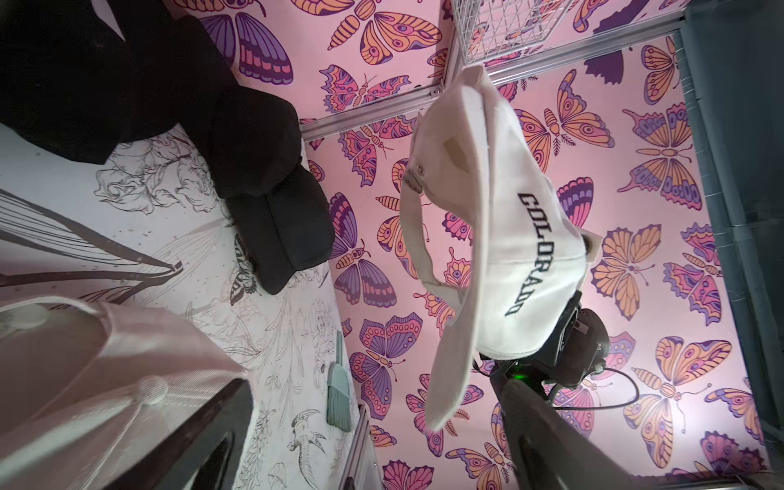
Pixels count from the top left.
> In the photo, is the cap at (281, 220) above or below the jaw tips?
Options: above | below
above
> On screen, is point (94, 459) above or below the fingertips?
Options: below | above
below
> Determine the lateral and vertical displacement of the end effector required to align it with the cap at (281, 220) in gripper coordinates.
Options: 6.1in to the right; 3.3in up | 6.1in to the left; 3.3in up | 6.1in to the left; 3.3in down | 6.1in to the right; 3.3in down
6.1in to the left; 3.3in down
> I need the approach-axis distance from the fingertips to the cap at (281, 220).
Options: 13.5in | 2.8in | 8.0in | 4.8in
13.5in
